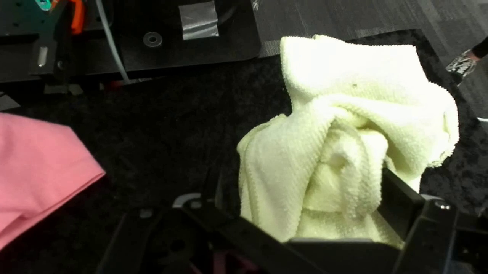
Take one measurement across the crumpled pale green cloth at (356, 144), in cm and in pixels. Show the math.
Real span: about 15.2 cm
Edge pixels: (248, 132), (450, 155)
Span in pixels = sqrt((450 - 248)^2 + (155 - 132)^2) = 203 px
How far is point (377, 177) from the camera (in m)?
0.13
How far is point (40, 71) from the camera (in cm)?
19.5
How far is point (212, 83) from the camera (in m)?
0.24
